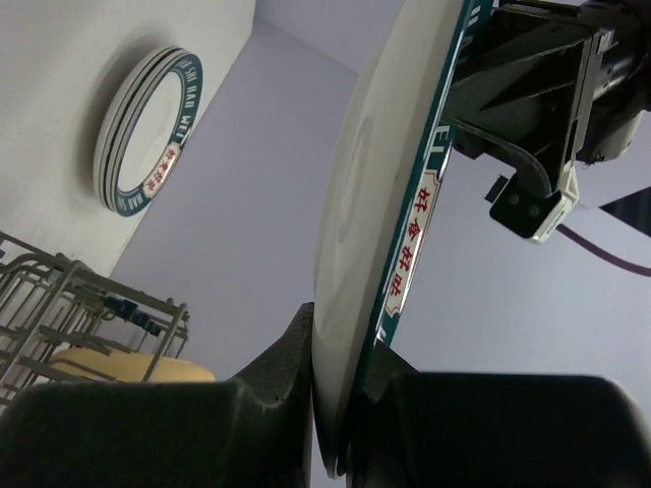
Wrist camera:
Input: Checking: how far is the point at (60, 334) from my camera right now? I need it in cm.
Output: about 42.7 cm
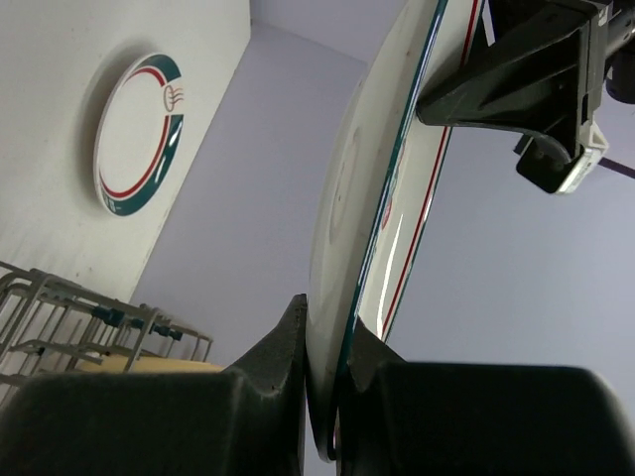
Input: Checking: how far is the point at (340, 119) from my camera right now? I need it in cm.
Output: about 80.6 cm
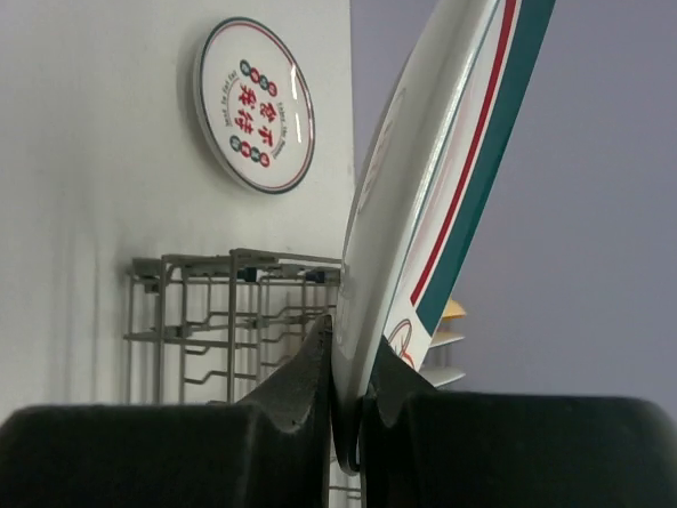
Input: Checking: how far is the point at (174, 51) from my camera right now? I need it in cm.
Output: about 45.5 cm
